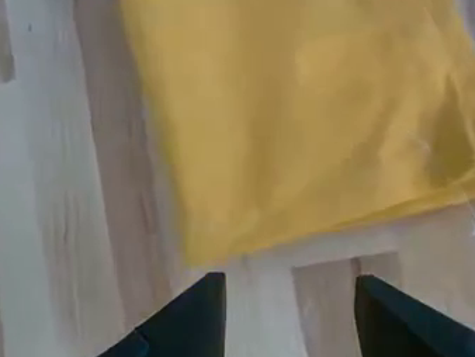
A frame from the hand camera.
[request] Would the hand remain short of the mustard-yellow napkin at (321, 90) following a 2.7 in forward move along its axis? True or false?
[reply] true
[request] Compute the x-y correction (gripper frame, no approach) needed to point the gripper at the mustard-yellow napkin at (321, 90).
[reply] right by 1.8 cm, up by 3.9 cm
